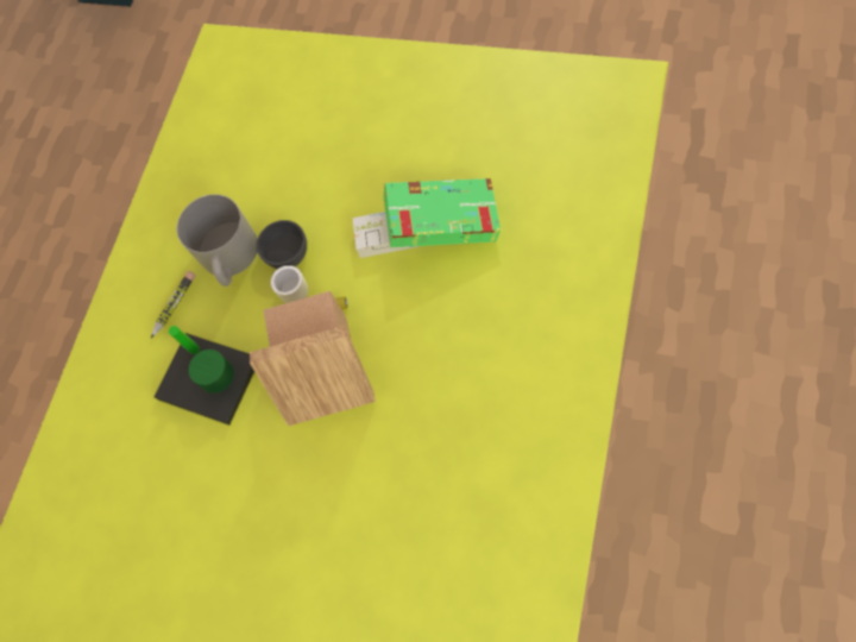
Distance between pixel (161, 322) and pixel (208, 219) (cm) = 13.7 cm
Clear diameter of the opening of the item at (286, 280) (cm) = 3.0 cm
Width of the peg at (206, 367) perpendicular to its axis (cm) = 4.1 cm
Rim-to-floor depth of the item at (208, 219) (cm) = 6.2 cm
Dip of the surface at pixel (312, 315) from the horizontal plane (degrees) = 0 degrees
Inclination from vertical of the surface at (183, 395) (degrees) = 90 degrees
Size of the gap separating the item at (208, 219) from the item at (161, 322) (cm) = 1.3 cm
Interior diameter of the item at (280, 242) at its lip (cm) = 5.4 cm
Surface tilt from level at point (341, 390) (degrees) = 72 degrees
